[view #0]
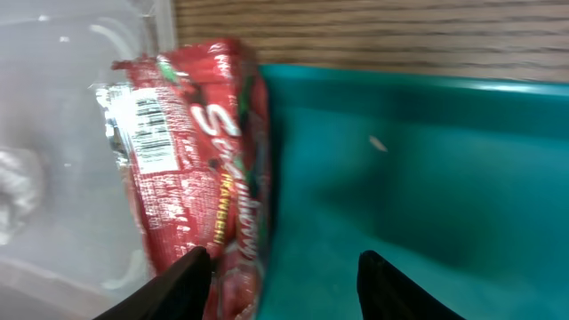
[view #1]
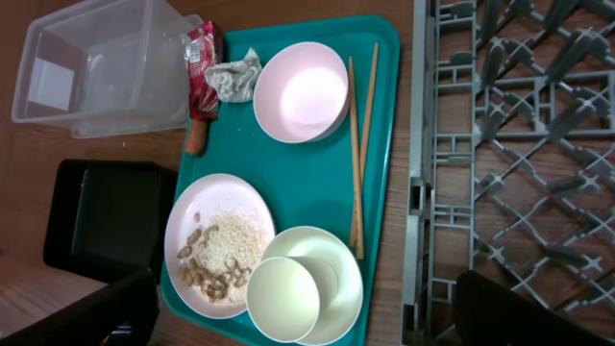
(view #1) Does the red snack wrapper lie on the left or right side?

left

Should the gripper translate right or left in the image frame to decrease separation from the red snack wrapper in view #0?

left

